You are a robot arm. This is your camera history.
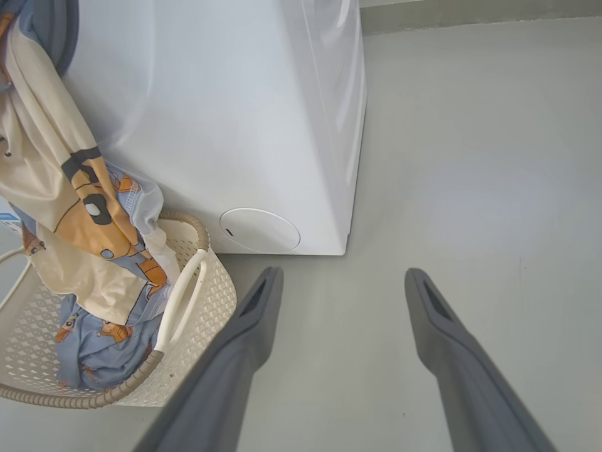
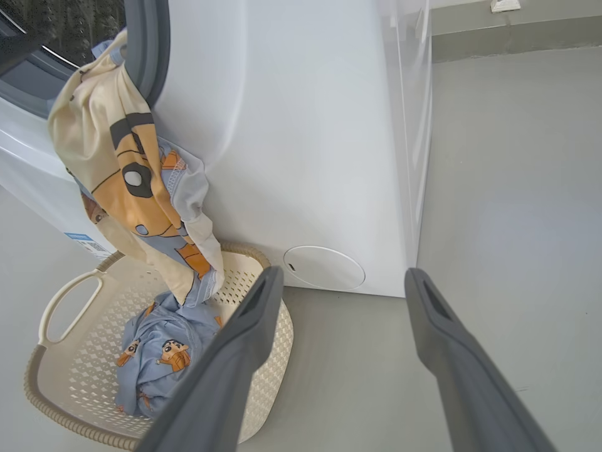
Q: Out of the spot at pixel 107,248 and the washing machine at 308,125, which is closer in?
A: The washing machine at 308,125.
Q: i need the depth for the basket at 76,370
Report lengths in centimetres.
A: 41.4 centimeters.
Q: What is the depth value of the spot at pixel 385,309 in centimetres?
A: 41.3 centimeters.
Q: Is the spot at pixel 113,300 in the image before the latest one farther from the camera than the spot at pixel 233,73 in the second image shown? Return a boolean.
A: True
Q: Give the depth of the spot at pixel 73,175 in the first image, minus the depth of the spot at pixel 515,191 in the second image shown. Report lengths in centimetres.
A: -13.3 centimeters.
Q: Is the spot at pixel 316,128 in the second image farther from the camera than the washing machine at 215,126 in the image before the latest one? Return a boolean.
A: False
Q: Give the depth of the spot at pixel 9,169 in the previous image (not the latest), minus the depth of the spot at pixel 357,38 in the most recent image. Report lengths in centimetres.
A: 14.1 centimeters.
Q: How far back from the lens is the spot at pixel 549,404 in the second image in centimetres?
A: 28.4 centimeters.
